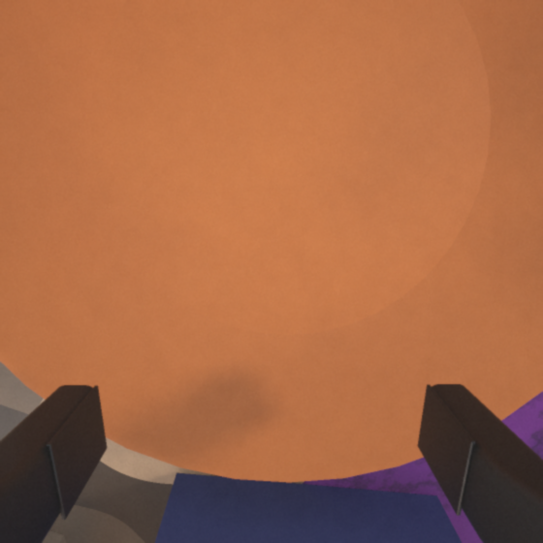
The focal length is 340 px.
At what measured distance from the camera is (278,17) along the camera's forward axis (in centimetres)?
10.1

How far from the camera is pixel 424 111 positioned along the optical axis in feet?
0.356

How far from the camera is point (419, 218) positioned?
118mm

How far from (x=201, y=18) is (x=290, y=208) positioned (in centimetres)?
6.2

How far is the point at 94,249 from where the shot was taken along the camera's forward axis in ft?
0.382

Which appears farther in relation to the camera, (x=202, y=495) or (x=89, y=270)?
(x=202, y=495)

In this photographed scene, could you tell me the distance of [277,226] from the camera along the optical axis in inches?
4.65

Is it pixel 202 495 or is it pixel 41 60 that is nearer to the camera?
pixel 41 60

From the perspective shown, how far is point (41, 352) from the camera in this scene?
11.2 centimetres

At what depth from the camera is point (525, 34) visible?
0.100 meters

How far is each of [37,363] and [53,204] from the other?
0.172 ft

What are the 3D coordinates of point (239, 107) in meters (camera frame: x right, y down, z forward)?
(-0.010, -0.052, 0.108)

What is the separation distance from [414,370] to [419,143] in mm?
79

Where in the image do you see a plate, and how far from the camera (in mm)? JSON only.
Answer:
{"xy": [272, 220], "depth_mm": 117}

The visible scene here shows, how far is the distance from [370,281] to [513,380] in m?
0.057

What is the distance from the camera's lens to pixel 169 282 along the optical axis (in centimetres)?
12.3

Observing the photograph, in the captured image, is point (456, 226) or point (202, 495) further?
point (202, 495)

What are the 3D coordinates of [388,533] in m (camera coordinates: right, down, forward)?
(0.047, 0.105, 0.135)
